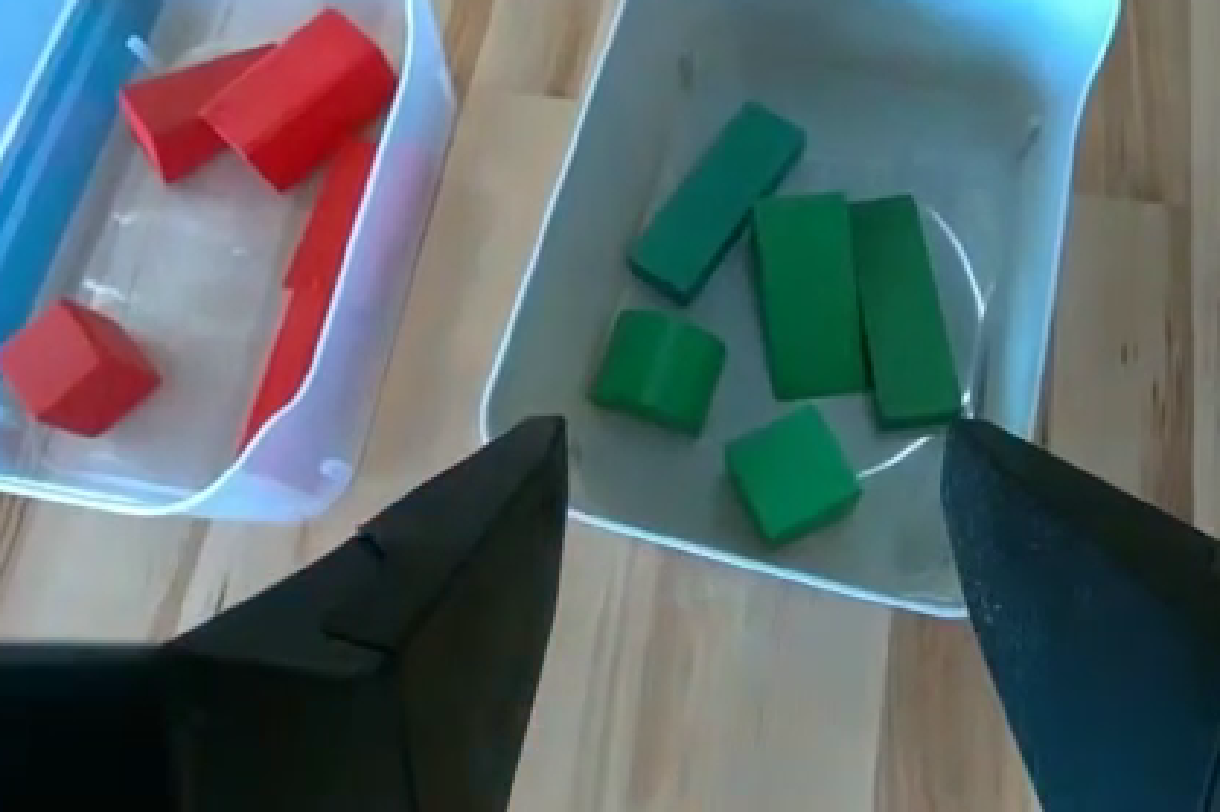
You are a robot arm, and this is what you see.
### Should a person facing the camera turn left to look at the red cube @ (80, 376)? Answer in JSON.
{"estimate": "no"}

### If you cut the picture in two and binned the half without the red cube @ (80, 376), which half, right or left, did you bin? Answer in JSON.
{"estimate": "right"}

